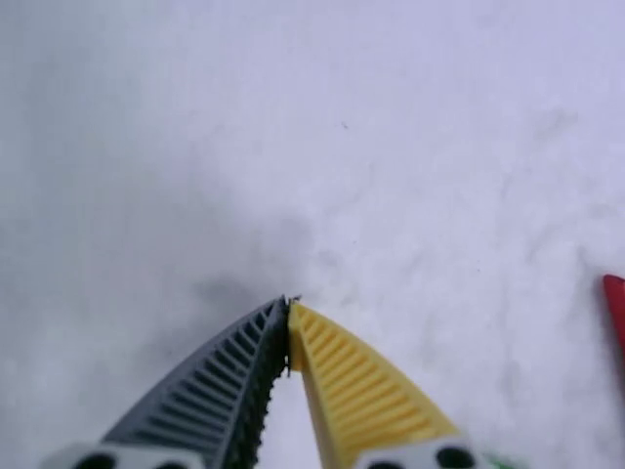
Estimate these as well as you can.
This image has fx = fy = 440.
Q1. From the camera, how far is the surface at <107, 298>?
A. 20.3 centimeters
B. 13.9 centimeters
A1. B

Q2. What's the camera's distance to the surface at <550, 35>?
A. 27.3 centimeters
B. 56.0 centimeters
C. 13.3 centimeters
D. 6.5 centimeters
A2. C

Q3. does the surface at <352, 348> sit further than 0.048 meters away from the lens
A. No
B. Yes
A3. B

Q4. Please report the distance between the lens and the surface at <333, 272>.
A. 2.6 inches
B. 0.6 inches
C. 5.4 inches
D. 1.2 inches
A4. C

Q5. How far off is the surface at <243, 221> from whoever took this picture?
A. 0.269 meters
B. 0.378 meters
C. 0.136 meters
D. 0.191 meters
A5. C

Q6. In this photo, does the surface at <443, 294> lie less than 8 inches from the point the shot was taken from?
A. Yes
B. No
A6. A

